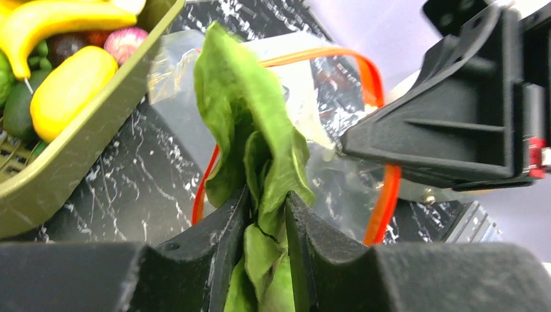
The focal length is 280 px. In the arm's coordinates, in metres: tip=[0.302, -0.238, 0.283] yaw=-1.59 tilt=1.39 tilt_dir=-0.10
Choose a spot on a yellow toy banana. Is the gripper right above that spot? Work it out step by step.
Yellow toy banana: at (43, 19)
Where the gripper would land: (266, 194)
Error right in the picture ≈ -0.212 m
Error up in the picture ≈ 0.240 m
Picture right, in the arm's axes = (cos(yaw), sin(yaw)) = (cos(-1.59), sin(-1.59)) = (-0.019, -1.000)
Picture up, in the arm's axes = (-sin(yaw), cos(yaw)) = (1.000, -0.019)
Move = error right × picture right + error up × picture up = -0.212 × (-0.019, -1.000) + 0.240 × (1.000, -0.019) = (0.244, 0.207) m
Target = tip + move = (0.302, -0.238) + (0.244, 0.207) = (0.546, -0.031) m
Length of the move = √(0.244² + 0.207²) = 0.320 m
Lined up (within 0.02 m)? 0.320 ≥ 0.02, so no
